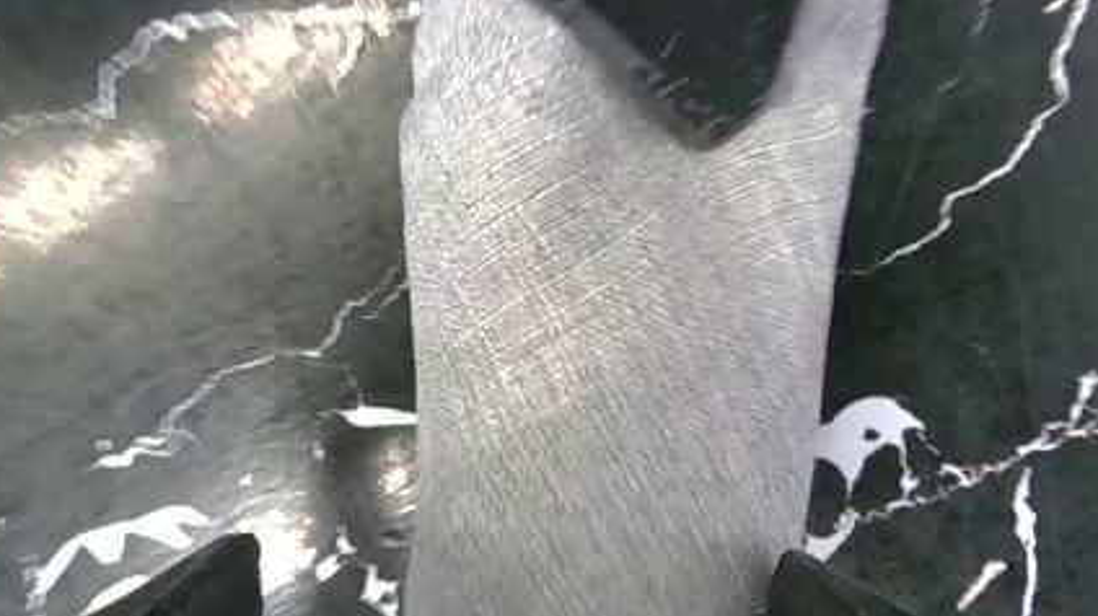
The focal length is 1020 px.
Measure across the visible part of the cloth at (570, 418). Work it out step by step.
True size: about 6.0 cm
Opposite edges: (418, 398), (811, 452)
Apparent size = sqrt((811 - 418)^2 + (452 - 398)^2) = 397 px
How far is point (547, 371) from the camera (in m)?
0.141
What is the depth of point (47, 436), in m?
0.180
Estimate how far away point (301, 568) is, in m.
0.183
